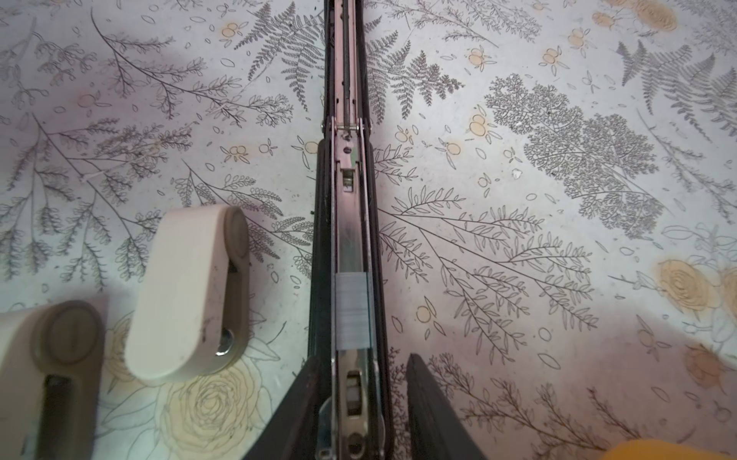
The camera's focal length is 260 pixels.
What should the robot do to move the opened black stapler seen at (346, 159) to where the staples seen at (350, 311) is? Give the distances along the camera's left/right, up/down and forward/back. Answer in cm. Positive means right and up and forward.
(0.4, -5.8, -2.7)

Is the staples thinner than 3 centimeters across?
yes

